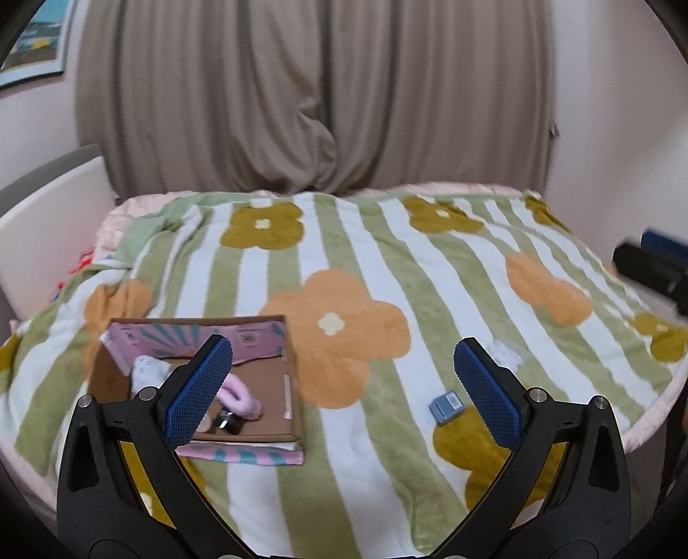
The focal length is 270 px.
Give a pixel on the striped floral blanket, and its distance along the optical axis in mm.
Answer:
(344,267), 595 mm

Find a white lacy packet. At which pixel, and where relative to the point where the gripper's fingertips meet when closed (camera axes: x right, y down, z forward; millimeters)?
[508,351], offset (304, 131, 274)

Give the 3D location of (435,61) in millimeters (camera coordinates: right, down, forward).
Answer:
(373, -828, 809)

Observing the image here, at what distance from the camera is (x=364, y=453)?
27.2 centimetres

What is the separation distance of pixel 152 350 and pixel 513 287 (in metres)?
0.73

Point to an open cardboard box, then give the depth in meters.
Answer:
[290,387], 0.265 meters

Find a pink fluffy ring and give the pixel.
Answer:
(239, 394)

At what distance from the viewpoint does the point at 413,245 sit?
2.162 ft

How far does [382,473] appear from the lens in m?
0.24

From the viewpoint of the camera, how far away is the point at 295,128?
2.757 ft

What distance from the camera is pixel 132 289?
43.8 centimetres

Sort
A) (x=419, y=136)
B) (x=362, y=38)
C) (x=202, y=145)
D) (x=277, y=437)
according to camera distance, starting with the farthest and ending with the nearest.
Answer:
1. (x=419, y=136)
2. (x=202, y=145)
3. (x=362, y=38)
4. (x=277, y=437)

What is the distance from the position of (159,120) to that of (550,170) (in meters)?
1.80

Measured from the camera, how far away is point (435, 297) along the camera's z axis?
0.51 m

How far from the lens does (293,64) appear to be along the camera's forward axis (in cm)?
69.6

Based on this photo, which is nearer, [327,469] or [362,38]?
[327,469]

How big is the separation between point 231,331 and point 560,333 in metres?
0.62

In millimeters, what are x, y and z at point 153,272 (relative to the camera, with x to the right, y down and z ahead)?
(-449, 24, 501)

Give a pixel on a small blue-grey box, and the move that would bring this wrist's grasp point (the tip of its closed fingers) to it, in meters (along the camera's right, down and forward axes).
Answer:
[446,404], offset (0.143, 0.165, 0.181)

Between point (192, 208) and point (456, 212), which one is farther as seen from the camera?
point (456, 212)

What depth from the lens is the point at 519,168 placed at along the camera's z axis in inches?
42.44

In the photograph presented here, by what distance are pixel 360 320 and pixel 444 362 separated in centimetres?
16.8
